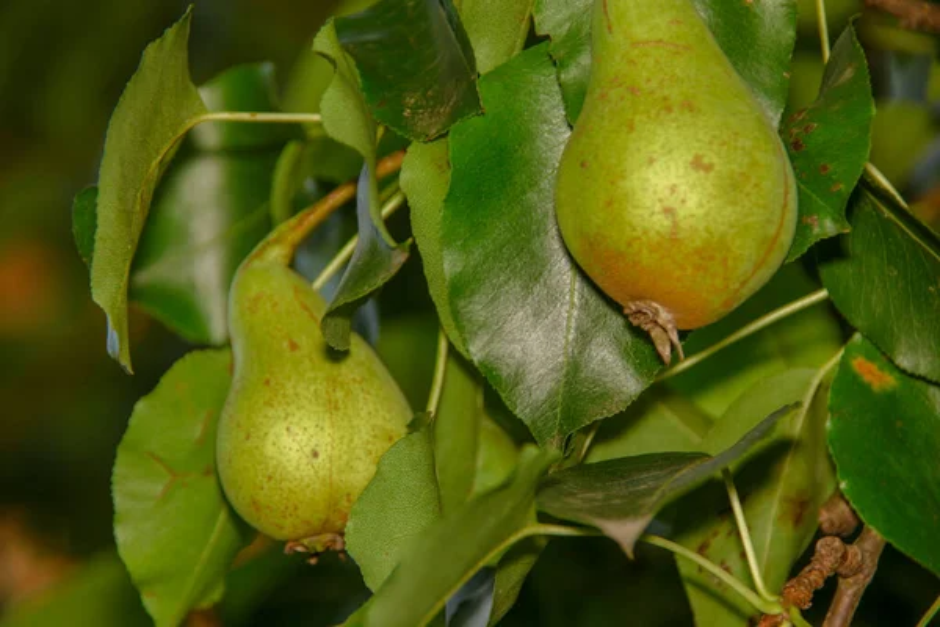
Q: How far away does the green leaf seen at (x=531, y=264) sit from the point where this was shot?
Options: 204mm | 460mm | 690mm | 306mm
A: 460mm
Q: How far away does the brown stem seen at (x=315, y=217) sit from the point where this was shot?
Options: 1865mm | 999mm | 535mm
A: 535mm
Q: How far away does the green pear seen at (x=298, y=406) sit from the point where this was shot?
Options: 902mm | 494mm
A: 494mm
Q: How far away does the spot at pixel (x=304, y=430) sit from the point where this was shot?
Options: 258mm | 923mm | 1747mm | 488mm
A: 488mm
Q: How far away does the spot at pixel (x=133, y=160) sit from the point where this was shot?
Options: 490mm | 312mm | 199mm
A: 490mm
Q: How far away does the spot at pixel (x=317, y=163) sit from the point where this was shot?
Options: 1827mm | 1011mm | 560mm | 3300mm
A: 560mm
